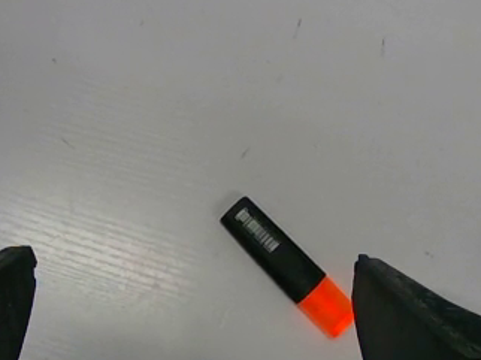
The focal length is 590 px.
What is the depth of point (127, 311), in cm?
36.3
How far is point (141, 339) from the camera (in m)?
0.361
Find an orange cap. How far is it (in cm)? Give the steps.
Pixel: (327, 306)
Opposite edges: (312, 291), (347, 326)
Size in pixels = sqrt((347 - 312)^2 + (326 - 291)^2) = 49 px
Physical size: about 3.1 cm
Distance from the camera = focal length * physical size / size in pixels = 590 * 3.1 / 49 = 37.3 cm
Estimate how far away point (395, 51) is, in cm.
42.4
